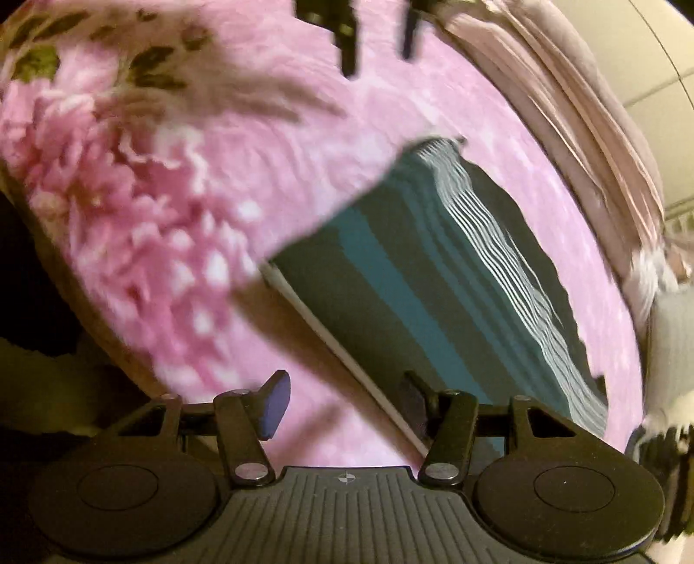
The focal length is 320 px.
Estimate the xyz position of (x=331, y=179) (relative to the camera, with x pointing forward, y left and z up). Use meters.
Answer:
(0.246, 0.008, 0.098)

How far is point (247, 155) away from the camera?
0.704ft

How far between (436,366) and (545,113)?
679mm

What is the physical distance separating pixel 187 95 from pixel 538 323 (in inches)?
16.45

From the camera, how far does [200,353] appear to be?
0.17 metres

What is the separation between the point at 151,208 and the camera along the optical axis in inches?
6.92

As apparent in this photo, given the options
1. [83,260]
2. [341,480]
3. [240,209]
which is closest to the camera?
[341,480]

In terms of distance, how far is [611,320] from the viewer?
1.833 ft

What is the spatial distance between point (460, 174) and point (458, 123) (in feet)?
0.40

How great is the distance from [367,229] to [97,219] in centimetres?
18.9

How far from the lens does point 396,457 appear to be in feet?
0.69

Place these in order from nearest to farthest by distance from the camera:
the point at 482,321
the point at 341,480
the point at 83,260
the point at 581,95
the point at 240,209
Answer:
the point at 341,480
the point at 83,260
the point at 240,209
the point at 482,321
the point at 581,95

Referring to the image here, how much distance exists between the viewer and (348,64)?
20.9 centimetres

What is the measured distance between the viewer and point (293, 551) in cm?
3.9

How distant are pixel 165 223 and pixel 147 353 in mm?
80

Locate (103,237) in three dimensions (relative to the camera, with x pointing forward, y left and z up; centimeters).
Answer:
(15.7, 14.4, 4.1)

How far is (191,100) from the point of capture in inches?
7.99

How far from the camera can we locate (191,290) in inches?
7.00

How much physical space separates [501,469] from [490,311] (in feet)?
0.84

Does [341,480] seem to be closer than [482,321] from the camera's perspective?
Yes

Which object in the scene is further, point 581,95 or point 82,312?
point 581,95

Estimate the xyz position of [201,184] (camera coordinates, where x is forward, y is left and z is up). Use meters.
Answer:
(0.195, 0.093, 0.080)

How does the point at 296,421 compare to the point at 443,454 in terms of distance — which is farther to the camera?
the point at 296,421
